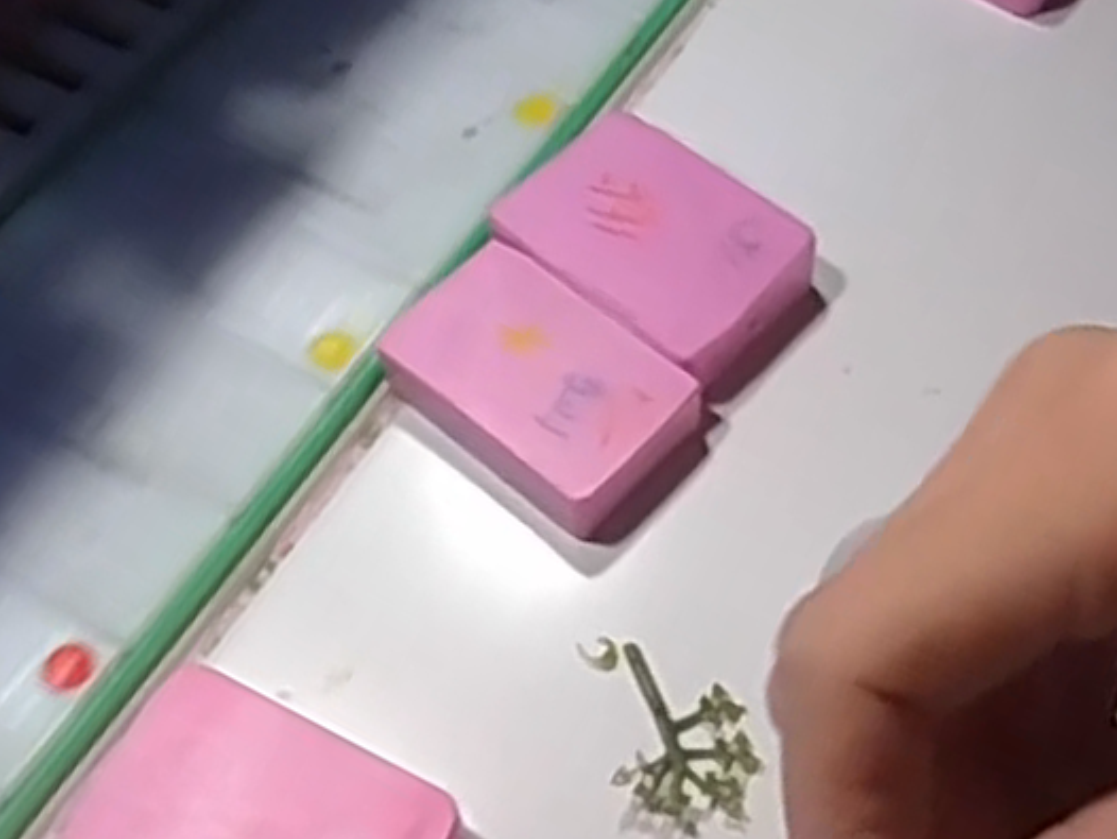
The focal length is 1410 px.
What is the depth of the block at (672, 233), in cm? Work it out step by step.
Edge pixels: (548, 161), (774, 326)
Real size ≈ 7.4 cm
Size in pixels = √((774 - 548)² + (326 - 161)²) = 280 px
Distance from the camera = focal length · real size / size in pixels = 1410 · 7.4 / 280 = 37.3 cm
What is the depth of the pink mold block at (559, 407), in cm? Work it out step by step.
Edge pixels: (431, 288), (654, 474)
Real size ≈ 7.2 cm
Size in pixels = √((654 - 431)² + (474 - 288)²) = 290 px
Distance from the camera = focal length · real size / size in pixels = 1410 · 7.2 / 290 = 35.0 cm
